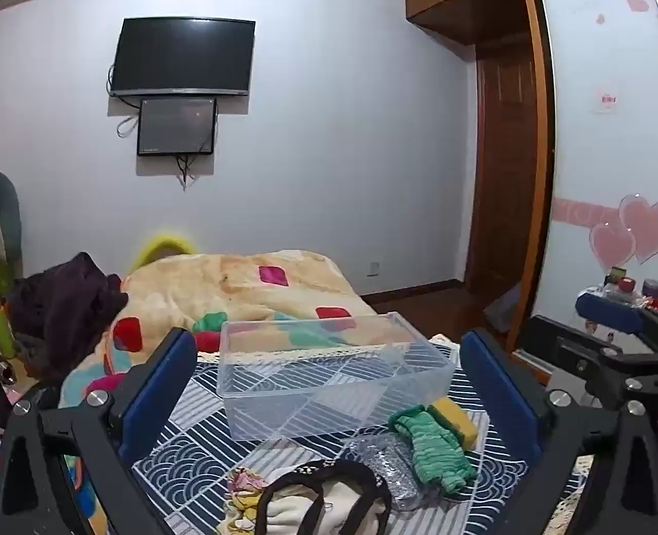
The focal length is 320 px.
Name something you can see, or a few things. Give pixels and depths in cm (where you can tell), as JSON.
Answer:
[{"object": "blue-and-white patterned cloth", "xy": [204, 465], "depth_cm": 25.7}, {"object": "yellow sponge", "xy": [455, 419], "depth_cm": 29.9}, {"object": "folded patterned blanket", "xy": [247, 289], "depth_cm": 84.5}, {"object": "shiny clear bag", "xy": [389, 469]}, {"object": "wardrobe", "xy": [638, 113]}, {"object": "green knit glove", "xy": [432, 449], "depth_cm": 24.7}]

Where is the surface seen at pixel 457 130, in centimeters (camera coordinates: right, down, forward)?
(99.8, -103.7, 214.0)

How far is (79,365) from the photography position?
1.819 ft

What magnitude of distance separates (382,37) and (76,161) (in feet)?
6.546

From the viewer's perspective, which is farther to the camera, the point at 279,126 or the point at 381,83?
the point at 381,83

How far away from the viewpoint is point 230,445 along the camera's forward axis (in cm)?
28.9

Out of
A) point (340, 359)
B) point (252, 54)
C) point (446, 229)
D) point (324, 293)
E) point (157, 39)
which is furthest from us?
point (446, 229)

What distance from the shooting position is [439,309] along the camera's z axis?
214.4 centimetres

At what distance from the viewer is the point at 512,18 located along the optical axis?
1317 millimetres

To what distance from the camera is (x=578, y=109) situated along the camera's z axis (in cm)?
90.3

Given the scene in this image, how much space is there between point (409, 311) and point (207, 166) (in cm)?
156.4

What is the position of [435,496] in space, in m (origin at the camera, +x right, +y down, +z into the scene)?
(0.099, 0.218, 0.230)

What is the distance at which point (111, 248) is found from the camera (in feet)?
4.552

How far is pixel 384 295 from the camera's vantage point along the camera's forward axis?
2248mm

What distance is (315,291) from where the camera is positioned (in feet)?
3.055

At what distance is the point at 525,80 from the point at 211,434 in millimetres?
2446

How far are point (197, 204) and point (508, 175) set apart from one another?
6.623 ft

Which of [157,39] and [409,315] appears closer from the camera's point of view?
[157,39]
